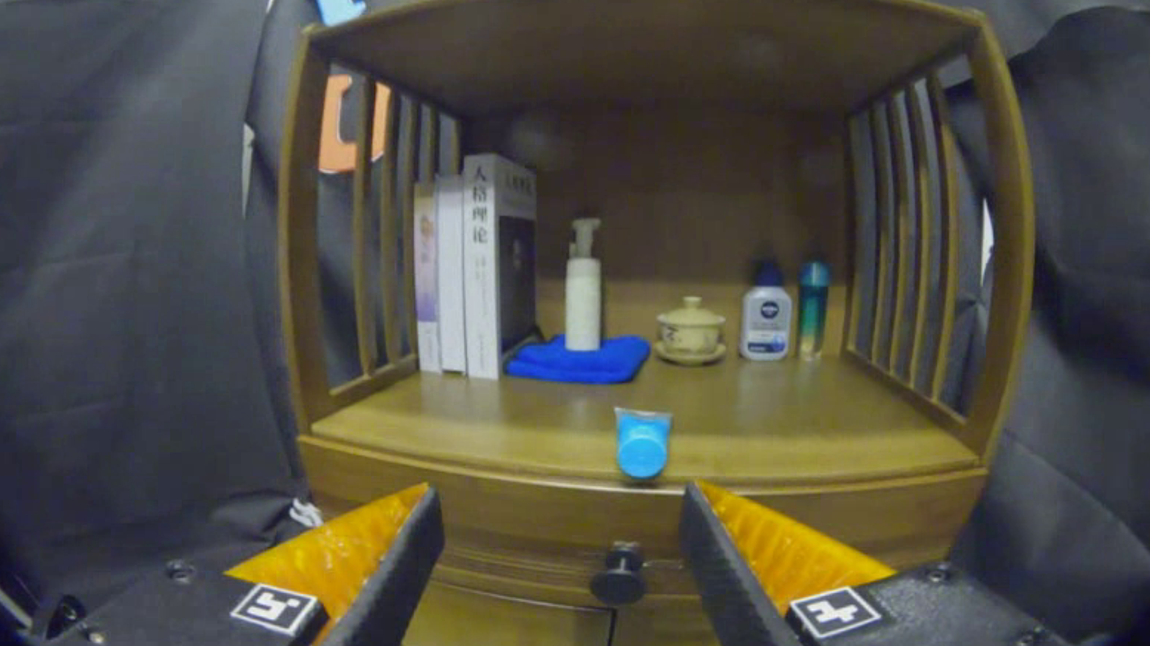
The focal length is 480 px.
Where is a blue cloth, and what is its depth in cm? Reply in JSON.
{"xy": [543, 362], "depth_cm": 50.7}
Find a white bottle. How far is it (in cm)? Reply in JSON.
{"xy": [583, 266], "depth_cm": 57.5}
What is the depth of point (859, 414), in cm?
35.9
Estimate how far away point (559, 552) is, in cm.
29.0
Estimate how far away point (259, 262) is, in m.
0.957
